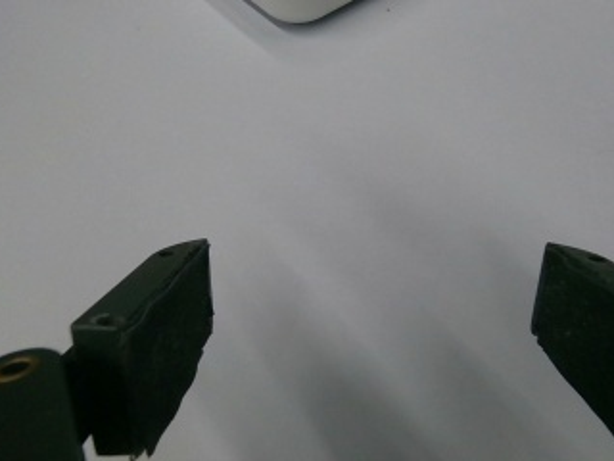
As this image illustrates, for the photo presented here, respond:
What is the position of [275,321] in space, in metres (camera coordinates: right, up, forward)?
(-0.010, -0.031, 0.142)

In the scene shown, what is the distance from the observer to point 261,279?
0.150 meters

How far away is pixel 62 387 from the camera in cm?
5.9

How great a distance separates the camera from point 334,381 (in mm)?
129

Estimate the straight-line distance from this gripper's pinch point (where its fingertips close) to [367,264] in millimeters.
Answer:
35

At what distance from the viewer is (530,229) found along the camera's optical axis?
142mm

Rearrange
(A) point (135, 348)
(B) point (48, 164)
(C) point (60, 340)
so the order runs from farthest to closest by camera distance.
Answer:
(B) point (48, 164)
(C) point (60, 340)
(A) point (135, 348)

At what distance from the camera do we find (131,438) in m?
0.068

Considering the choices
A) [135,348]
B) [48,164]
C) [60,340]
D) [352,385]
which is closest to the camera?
[135,348]

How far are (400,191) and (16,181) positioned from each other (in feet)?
0.562

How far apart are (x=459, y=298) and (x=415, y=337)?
20mm

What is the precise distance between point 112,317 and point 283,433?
0.078 meters

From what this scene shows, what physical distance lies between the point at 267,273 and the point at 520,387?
0.291ft

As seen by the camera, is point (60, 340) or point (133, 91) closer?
point (60, 340)

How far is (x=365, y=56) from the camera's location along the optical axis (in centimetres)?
19.9

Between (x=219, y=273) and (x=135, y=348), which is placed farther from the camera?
(x=219, y=273)

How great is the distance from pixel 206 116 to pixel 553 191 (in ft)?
0.493

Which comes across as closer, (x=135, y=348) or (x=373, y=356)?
(x=135, y=348)

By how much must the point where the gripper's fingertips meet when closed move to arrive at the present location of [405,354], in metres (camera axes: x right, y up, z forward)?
(0.016, -0.032, 0.017)

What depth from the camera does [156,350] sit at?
0.237ft

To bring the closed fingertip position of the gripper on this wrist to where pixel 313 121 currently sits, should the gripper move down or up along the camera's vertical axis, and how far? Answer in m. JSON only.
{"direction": "up", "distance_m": 0.054}

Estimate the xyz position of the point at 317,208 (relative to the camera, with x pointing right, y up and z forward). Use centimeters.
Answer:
(0.4, 0.9, 16.1)

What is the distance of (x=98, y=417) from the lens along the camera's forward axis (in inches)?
2.65

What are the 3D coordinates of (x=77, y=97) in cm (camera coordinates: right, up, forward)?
(-11.6, 6.8, 21.8)

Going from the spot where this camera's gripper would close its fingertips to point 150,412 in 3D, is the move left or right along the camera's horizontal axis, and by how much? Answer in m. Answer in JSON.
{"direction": "left", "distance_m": 0.041}

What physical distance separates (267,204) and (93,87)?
12.7 centimetres

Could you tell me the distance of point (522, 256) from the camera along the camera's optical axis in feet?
0.452
